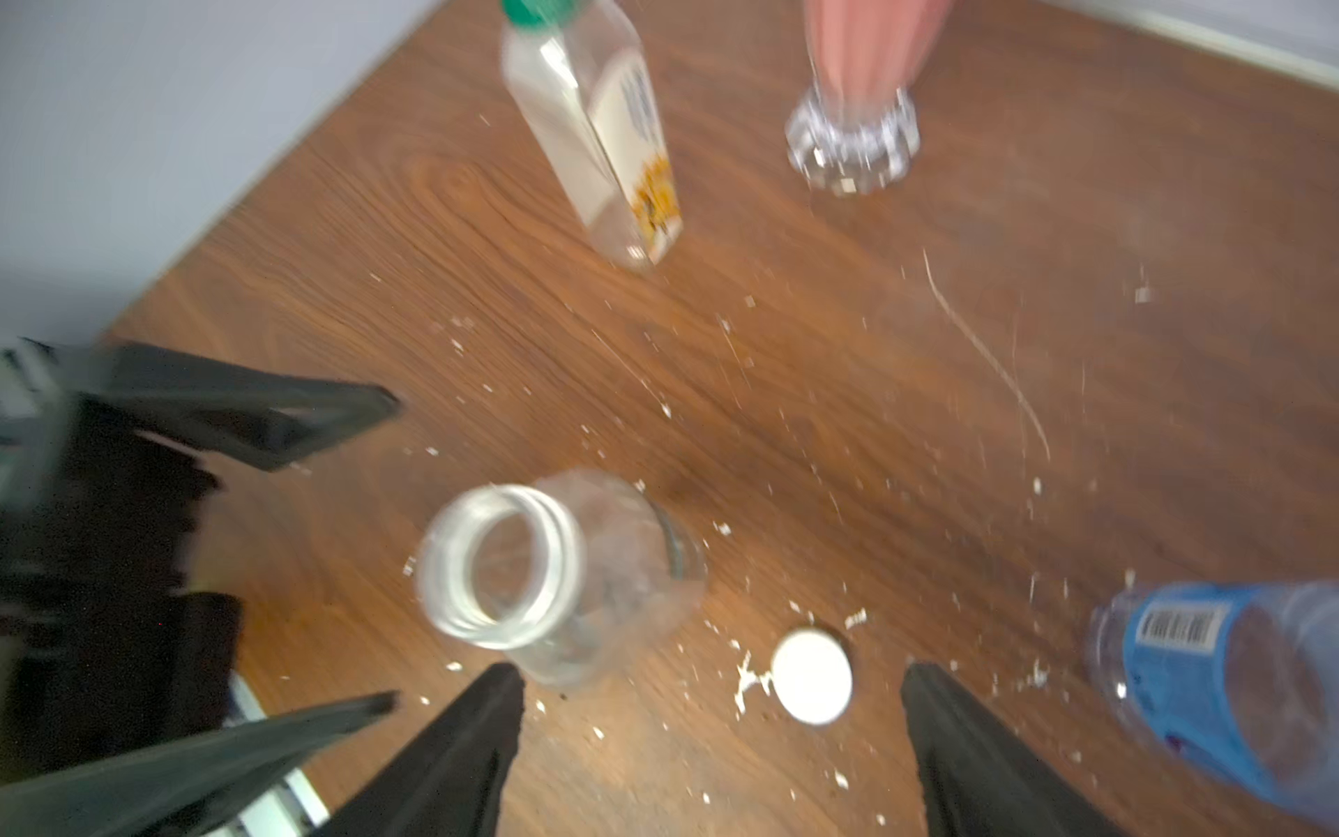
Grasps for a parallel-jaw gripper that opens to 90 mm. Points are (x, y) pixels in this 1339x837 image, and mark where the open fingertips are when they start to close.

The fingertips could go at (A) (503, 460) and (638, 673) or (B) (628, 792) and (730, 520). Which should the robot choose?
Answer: A

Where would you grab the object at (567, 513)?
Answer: [[490, 694], [615, 457]]

